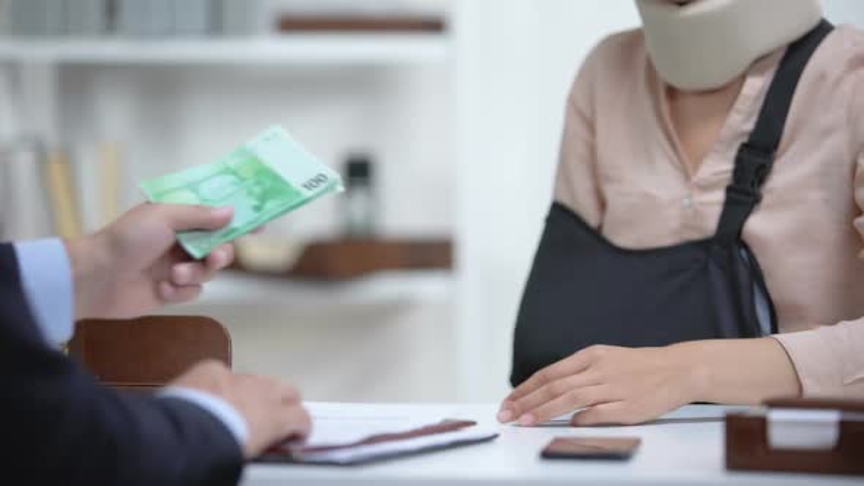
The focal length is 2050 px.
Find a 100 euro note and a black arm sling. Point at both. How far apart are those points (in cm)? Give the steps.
100 euro note: pixel (246, 186), depth ≈ 166.1 cm
Black arm sling: pixel (662, 275), depth ≈ 183.9 cm
Difference across the image ≈ 36.5 cm
Depth difference = 183.9 - 166.1 = 17.8 cm
Total distance = √(difference across the image² + depth difference²) = √(36.5² + 17.8²) = 40.6 cm
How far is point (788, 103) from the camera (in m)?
1.823
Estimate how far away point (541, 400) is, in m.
1.638
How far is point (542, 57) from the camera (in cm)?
260.8
